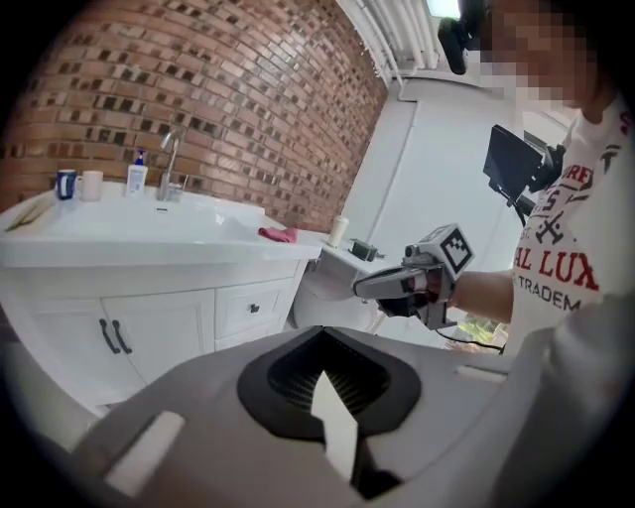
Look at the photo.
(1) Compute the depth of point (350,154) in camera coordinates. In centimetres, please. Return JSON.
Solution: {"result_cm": 127.7}
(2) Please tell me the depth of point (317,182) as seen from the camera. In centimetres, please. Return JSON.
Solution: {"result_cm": 114.9}
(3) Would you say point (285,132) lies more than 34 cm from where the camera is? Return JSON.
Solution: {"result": true}
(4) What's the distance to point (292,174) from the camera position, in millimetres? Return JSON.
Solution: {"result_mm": 963}
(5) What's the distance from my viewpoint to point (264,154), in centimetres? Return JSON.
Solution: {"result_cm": 76.6}
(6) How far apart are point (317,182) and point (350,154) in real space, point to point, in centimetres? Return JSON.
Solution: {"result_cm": 50.6}
